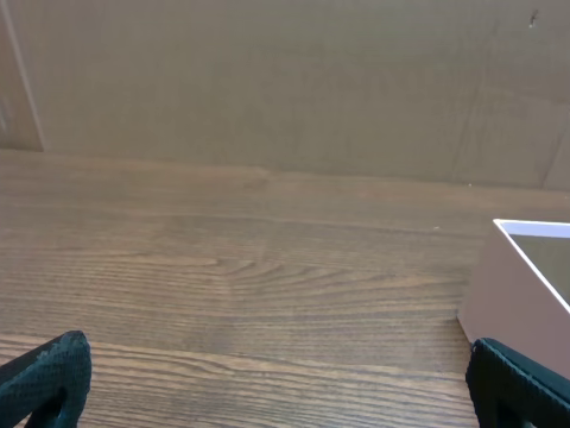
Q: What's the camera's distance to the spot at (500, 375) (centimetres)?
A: 8.2 centimetres.
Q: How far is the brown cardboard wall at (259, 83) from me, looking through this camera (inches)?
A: 21.8 inches.
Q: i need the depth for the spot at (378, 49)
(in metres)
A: 0.523 metres.
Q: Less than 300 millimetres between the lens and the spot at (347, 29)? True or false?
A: False.
